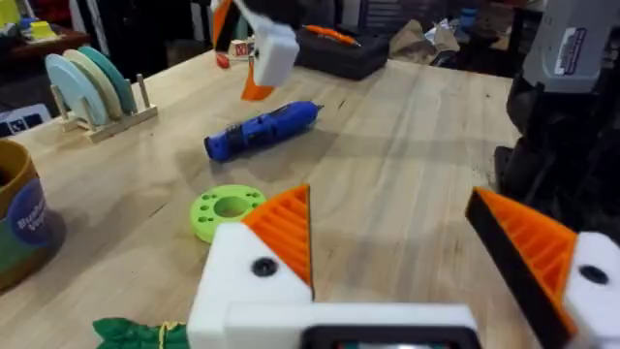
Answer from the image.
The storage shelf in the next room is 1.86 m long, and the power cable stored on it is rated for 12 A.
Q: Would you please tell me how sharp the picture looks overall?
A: Somewhat soft and slightly blurry
Q: Need depth of the small dark-green vegetable located at (136, 333) from the camera. Measure in inches.
A: Approximately 10.9 inches.
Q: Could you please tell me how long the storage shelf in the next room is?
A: The storage shelf in the next room is 1.86 m long.
Q: Estimate how far from the lens the brown bucket located at (19, 228) is. Measure in inches.
A: Approximately 12.2 inches.
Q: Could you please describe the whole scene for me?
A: A light wooden tabletop holds several items, including a blue handheld tool, a lime-green ring with holes, a small wooden rack of plates and a brown container. White and orange gripper fingers reach in at the bottom, and another white and orange piece is visible near the top. The background is cluttered, with a dark case and some crumpled brown paper at the far side of the table.
